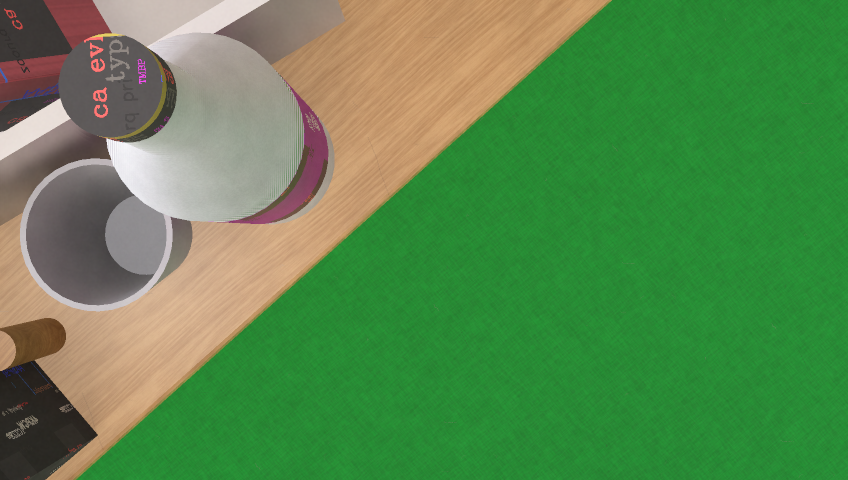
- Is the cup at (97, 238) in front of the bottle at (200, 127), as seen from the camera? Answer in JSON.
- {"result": false}
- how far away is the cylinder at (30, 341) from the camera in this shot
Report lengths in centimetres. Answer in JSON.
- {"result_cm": 53.9}
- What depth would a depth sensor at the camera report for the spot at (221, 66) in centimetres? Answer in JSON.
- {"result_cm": 37.3}
